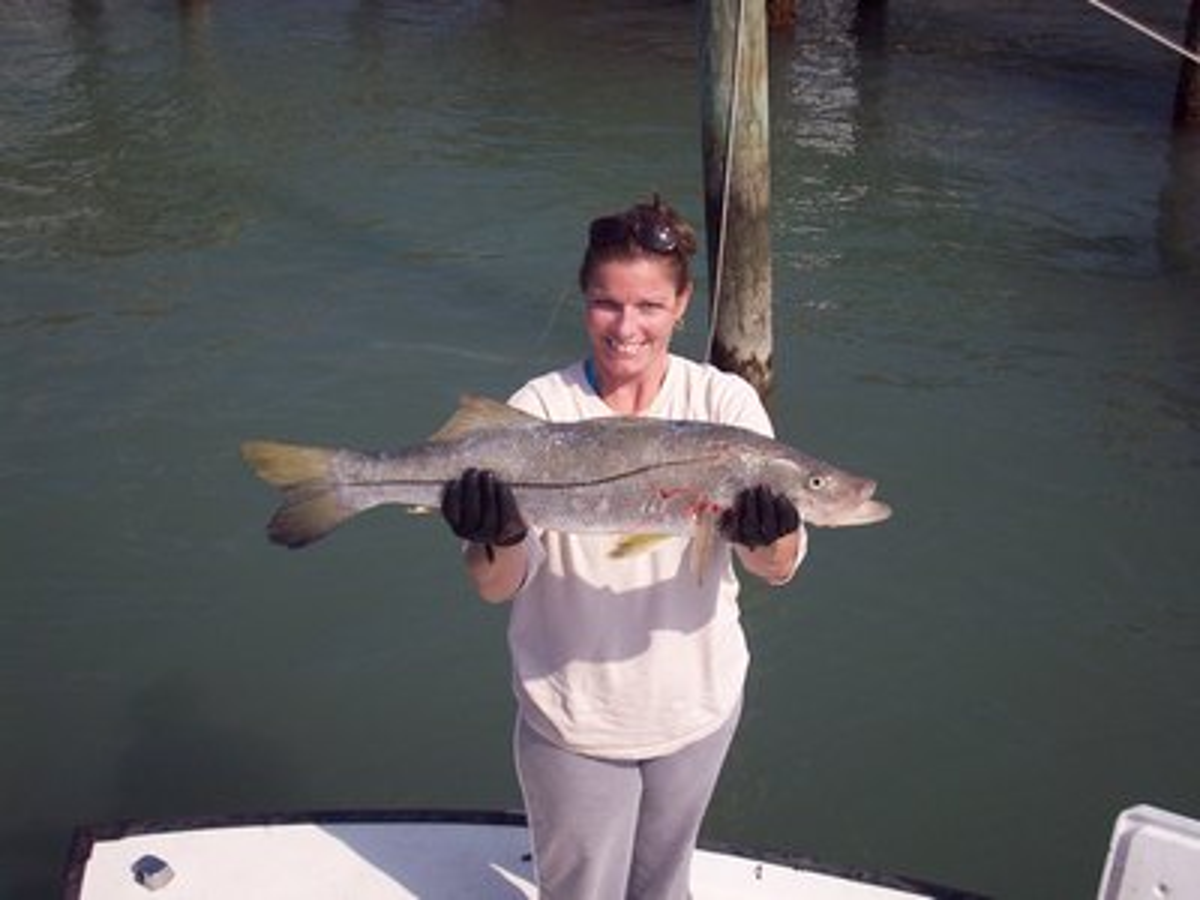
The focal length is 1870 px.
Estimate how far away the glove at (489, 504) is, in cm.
230.0
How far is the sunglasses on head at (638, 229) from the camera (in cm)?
260.9
